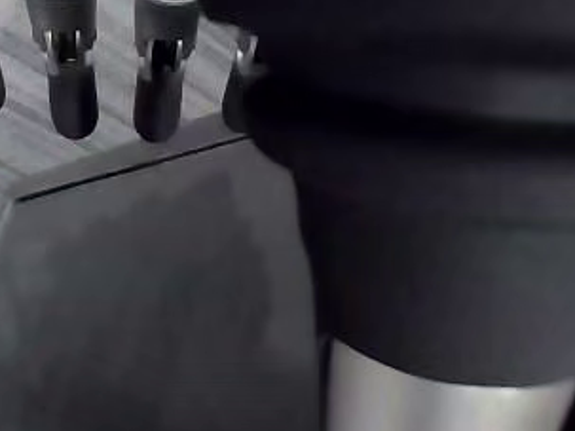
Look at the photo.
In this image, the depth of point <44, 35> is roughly 162mm.
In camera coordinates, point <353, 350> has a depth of 70mm.
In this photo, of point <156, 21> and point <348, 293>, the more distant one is point <156, 21>.
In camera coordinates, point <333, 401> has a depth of 78mm.
